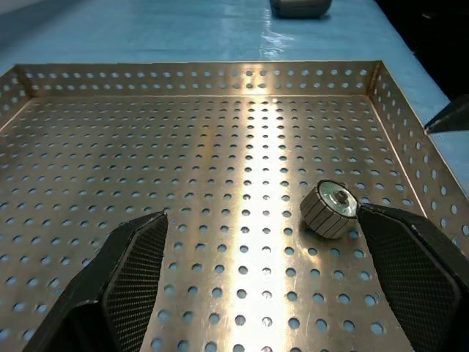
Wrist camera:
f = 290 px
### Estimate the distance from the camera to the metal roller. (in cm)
18.3

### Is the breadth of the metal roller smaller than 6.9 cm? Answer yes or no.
Yes.

